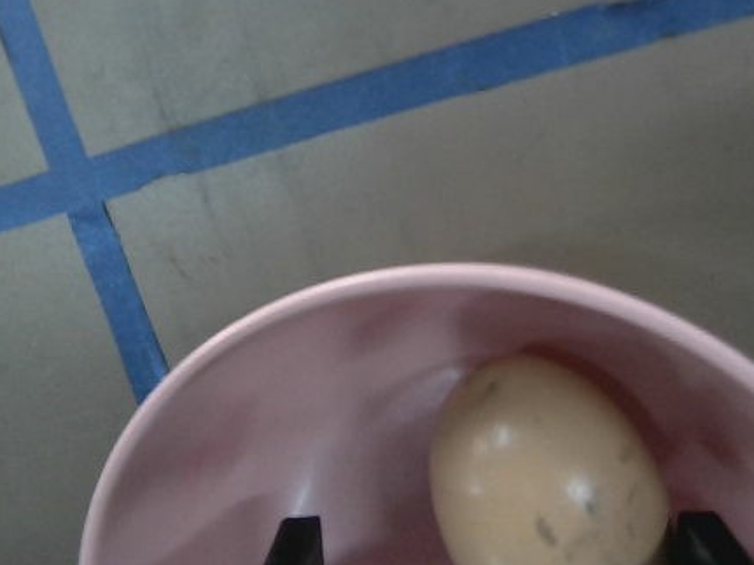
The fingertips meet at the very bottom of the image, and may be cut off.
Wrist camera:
Prompt: What's the distance from my viewpoint to the egg, in mm? Number only.
Response: 137

Prompt: With depth held fixed, what translation aligns the gripper with the egg, in mm?
Response: right by 8; up by 19

